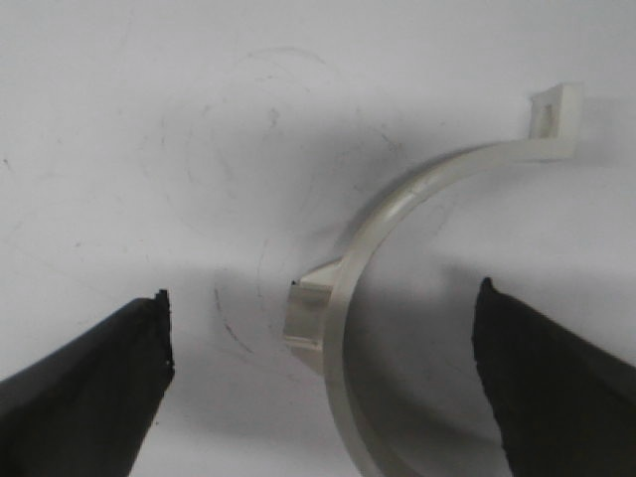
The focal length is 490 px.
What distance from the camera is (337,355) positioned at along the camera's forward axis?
14.0 cm

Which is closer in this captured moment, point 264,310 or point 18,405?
point 18,405

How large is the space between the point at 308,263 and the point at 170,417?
0.07 m

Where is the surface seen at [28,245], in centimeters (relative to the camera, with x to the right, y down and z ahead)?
(-9.6, 1.0, 16.3)

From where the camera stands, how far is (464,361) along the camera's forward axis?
15.7 cm

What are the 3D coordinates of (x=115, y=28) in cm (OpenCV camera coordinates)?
(-6.6, -6.1, 15.9)

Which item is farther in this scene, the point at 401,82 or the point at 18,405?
the point at 401,82

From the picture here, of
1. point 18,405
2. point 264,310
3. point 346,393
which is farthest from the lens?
point 264,310

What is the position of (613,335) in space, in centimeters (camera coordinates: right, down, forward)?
(9.2, 3.7, 15.3)

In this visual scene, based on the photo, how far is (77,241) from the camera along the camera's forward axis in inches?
6.39

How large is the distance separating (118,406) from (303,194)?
0.284 feet

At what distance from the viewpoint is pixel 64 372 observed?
0.08 meters

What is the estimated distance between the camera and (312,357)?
14.7 cm

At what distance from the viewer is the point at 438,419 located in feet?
0.52

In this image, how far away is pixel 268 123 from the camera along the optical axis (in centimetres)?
15.7

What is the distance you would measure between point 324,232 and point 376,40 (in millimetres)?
63

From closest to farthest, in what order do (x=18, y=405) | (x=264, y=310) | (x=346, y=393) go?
(x=18, y=405) < (x=346, y=393) < (x=264, y=310)

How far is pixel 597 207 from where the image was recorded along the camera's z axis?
153 mm

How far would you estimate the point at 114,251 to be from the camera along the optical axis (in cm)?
16.2

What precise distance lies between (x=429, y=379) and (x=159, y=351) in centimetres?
9.0

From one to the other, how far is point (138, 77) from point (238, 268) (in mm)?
70

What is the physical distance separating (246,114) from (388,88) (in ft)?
0.15
